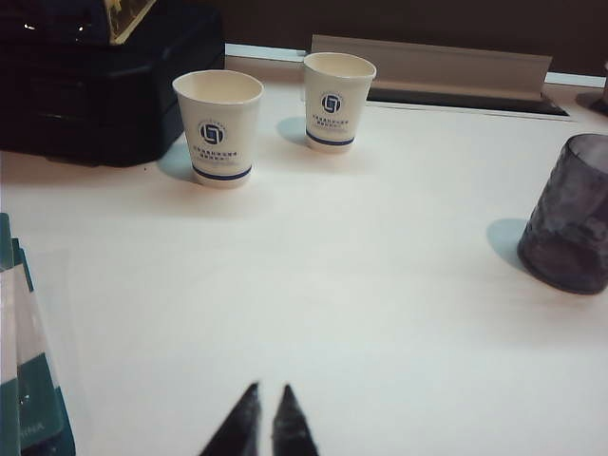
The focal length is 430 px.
tool tip to the black case located at [79, 102], distance please
Give it in inches. Roughly is fine. Digits only.
14
